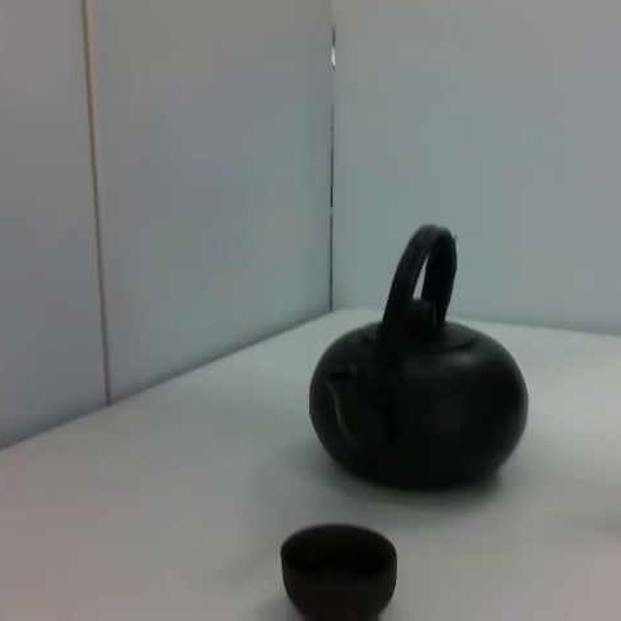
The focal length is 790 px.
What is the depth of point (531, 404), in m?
0.62
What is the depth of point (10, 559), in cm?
40.3
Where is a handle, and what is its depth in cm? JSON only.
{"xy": [431, 246], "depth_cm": 45.6}
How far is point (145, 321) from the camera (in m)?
0.67
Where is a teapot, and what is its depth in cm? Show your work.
Pixel: (419, 397)
Edge pixels: (365, 326), (518, 442)
Size in pixels = sqrt((518 - 365)^2 + (442 - 326)^2) = 192 px
Real size ≈ 11.3 cm
Depth = focal length * real size / size in pixels = 790 * 11.3 / 192 = 46.5 cm
